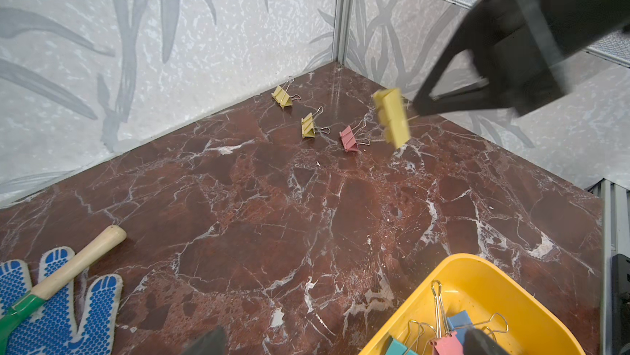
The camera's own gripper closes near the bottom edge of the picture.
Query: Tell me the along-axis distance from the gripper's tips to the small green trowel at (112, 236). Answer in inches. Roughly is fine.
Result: Roughly 7 in ahead of the tips.
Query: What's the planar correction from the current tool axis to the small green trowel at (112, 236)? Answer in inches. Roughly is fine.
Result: Shift 11 in left and 3 in down.
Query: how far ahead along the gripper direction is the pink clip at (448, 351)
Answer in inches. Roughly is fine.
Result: Around 4 in to go.
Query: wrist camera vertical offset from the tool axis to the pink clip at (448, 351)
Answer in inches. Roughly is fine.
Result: Move 6 in down.
